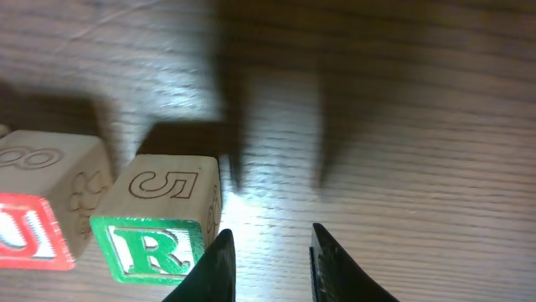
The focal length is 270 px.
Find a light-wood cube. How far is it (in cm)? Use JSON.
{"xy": [54, 164], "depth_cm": 7.8}
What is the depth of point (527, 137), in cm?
9.4
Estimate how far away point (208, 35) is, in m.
0.076
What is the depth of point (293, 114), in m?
0.089
